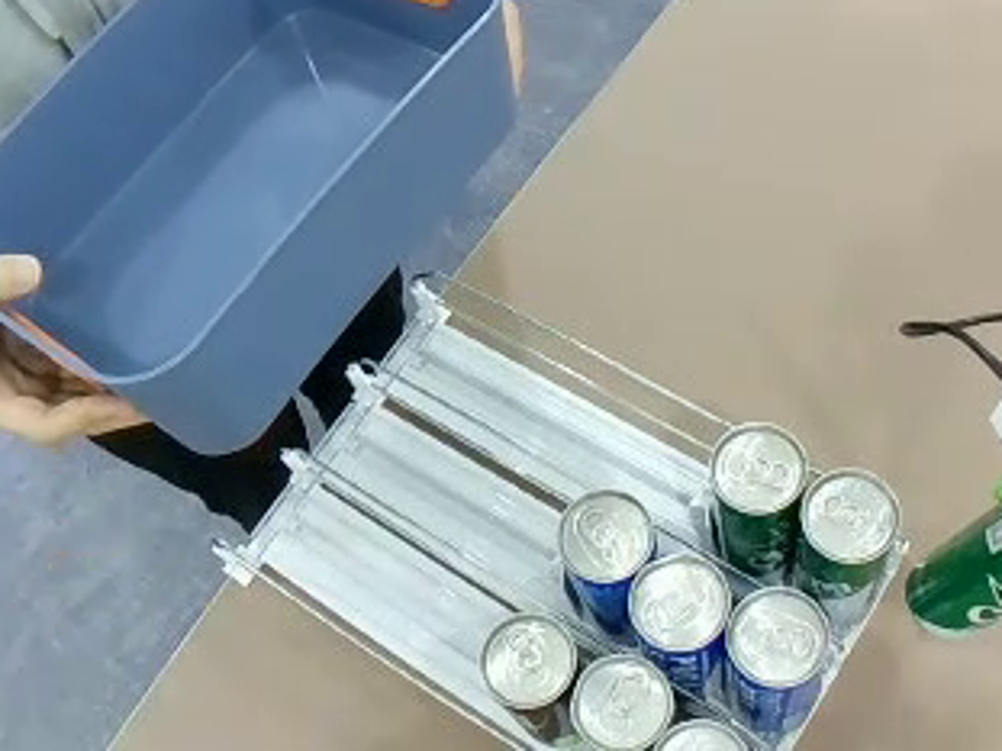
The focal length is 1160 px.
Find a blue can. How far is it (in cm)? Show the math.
Pixel: (678, 594)
Endpoints: (630, 616), (722, 631)
Apparent size = sqrt((722 - 630)**2 + (631 - 616)**2) = 93 px
Physical size ~ 4.7 cm
Depth = focal length * physical size / apparent size = 1160 * 4.7 / 93 = 58.6 cm
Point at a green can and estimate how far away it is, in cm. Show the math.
Pixel: (755, 465)
Endpoints: (713, 495), (796, 507)
Apparent size = sqrt((796 - 713)**2 + (507 - 495)**2) = 84 px
Physical size ~ 4.3 cm
Depth = focal length * physical size / apparent size = 1160 * 4.3 / 84 = 59.4 cm
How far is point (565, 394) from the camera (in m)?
0.78
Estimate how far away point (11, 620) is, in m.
1.76
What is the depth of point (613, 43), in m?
2.13
